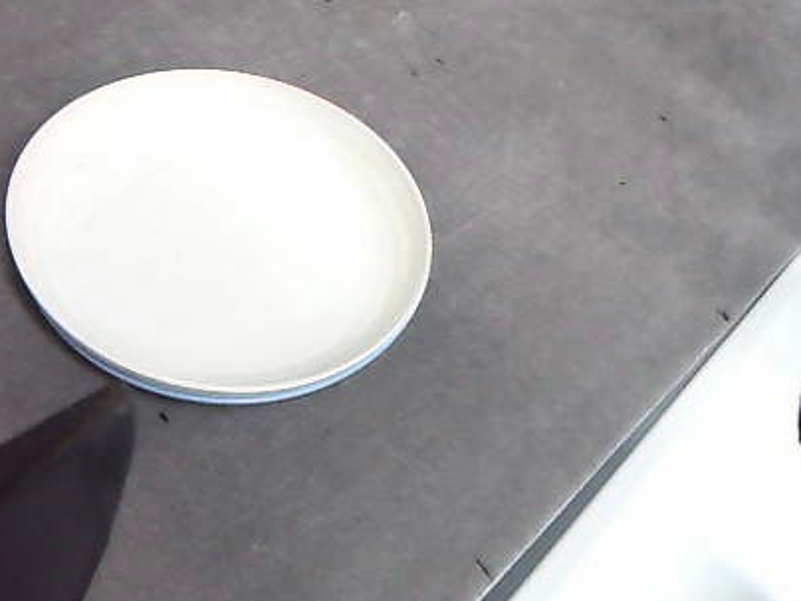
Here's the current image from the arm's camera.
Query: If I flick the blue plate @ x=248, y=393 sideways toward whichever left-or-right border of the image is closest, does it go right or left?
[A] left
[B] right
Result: [A] left
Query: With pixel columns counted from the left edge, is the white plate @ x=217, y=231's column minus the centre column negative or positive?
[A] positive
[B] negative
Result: [B] negative
